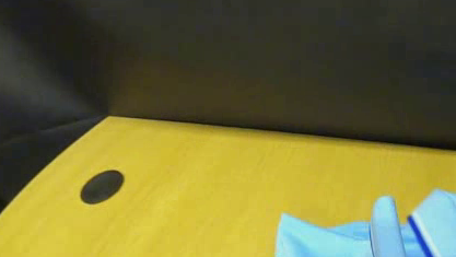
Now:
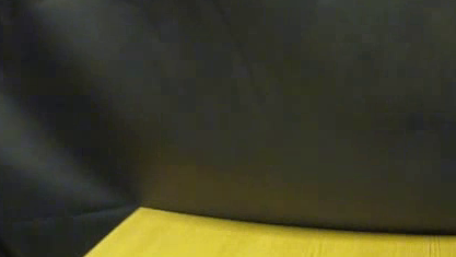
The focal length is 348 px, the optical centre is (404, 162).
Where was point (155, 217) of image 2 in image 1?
[120, 124]
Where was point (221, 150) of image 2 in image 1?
[186, 49]
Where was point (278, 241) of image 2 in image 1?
[236, 145]
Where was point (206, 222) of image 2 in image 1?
[171, 129]
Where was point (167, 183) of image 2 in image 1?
[137, 88]
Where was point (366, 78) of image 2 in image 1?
out of view
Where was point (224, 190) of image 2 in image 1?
[188, 92]
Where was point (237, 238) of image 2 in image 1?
[198, 143]
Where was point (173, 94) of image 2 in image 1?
out of view
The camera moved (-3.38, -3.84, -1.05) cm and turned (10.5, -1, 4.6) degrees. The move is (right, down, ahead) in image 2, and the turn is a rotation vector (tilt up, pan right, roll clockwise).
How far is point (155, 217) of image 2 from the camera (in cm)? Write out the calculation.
Same point in image 1: (120, 124)
Lens distortion: too large to triangulate
Estimated depth: about 35.3 cm
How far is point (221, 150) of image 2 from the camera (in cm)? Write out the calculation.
Same point in image 1: (186, 49)
Lens distortion: too large to triangulate
Estimated depth: about 28.5 cm
